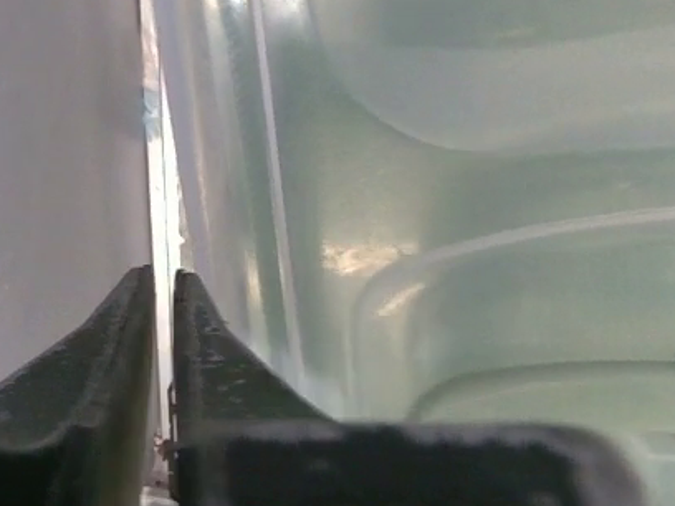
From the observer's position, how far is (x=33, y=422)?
0.226 feet

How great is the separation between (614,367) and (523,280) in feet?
0.186

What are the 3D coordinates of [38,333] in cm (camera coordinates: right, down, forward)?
(-12.9, 3.6, 29.4)

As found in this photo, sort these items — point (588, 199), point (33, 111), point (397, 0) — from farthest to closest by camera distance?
1. point (588, 199)
2. point (397, 0)
3. point (33, 111)

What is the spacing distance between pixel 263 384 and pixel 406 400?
0.276 m

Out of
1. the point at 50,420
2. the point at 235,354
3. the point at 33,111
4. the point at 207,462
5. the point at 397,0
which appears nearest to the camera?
the point at 207,462

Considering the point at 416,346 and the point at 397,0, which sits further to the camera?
the point at 416,346

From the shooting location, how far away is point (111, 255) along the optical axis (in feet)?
1.177

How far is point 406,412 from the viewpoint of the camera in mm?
356

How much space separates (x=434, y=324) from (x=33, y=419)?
293 mm

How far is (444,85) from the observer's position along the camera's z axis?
1.076ft

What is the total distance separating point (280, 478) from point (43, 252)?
28.1 centimetres

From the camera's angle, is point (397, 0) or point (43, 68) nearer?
point (43, 68)

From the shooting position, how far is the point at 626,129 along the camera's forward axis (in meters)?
0.331

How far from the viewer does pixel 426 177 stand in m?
0.339

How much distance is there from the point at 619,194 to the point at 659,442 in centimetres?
11.7

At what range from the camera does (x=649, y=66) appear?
0.323 m

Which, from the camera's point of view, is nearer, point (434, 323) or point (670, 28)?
point (670, 28)

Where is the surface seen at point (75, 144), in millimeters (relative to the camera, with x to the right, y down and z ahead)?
(-117, -48, 303)

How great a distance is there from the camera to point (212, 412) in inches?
3.03

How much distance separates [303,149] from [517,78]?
9.7cm

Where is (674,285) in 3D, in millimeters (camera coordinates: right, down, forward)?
(144, 13, 348)

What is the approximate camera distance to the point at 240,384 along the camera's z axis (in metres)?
0.087
